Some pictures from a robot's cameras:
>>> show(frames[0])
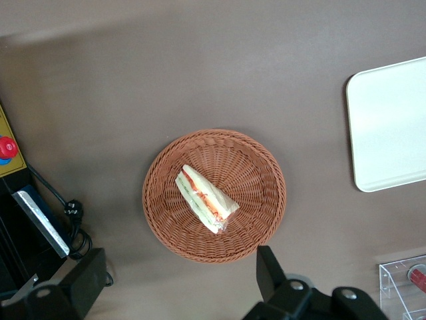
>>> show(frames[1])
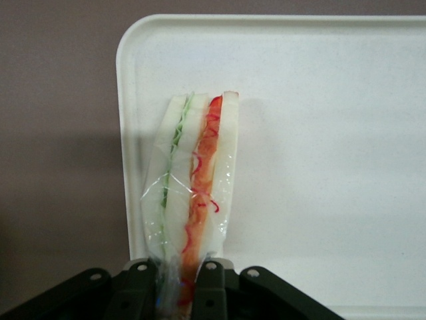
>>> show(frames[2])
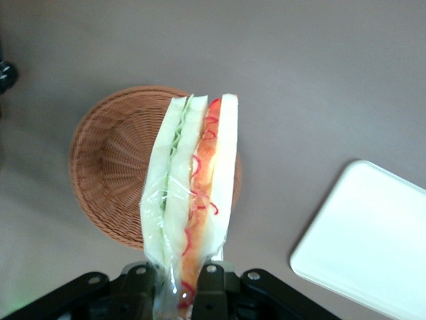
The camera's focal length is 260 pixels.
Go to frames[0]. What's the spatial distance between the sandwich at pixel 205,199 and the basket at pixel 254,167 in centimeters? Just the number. 13.9
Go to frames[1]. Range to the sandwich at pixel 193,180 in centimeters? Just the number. 14.1
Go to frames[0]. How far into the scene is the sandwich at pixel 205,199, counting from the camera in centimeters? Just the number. 48.8
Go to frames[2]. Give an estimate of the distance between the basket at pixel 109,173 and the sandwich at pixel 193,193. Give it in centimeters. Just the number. 39.5
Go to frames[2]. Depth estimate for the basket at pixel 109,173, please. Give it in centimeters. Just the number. 48.7
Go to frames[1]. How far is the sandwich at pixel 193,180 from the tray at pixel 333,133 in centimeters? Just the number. 13.1
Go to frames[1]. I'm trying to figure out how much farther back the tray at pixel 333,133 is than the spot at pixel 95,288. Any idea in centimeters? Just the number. 10.5
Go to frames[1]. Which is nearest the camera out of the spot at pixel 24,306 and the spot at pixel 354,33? spot at pixel 24,306
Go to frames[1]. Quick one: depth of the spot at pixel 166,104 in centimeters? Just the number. 20.5
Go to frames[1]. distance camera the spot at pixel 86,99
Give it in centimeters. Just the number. 20.8
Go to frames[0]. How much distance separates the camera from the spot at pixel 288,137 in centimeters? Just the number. 55.7
